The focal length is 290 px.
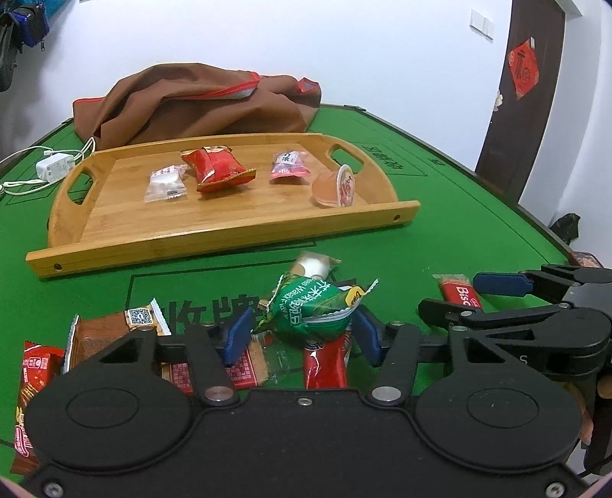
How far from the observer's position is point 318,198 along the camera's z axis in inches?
11.33

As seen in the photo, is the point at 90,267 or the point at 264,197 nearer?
the point at 90,267

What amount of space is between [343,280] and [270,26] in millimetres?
845

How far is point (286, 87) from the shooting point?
54.2cm

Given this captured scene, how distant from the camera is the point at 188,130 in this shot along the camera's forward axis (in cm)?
39.2

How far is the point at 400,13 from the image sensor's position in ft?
2.435

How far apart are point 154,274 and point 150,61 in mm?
796

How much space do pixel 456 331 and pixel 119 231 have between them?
26.4 cm

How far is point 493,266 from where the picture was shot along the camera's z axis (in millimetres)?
266

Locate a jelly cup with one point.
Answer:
(337, 188)

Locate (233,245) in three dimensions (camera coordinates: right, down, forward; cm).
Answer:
(-5.8, 0.3, 22.8)

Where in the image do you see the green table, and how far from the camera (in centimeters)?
(440,230), 31.0 centimeters

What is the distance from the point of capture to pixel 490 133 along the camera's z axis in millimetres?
1182

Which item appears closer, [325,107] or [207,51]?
[207,51]

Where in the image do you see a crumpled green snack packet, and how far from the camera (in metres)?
[314,307], 0.138 metres

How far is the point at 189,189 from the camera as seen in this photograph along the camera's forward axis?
0.291 meters

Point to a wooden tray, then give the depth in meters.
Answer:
[230, 238], 0.222 meters

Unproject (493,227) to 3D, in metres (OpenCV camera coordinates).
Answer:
(0.268, -0.020, 0.342)

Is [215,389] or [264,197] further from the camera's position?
[264,197]

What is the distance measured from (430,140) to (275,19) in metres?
0.807

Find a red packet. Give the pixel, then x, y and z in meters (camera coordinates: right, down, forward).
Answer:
(218, 169), at (-0.089, -0.074, 0.278)

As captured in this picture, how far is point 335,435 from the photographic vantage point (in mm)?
48

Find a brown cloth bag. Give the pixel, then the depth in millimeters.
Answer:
[191,104], 374 millimeters
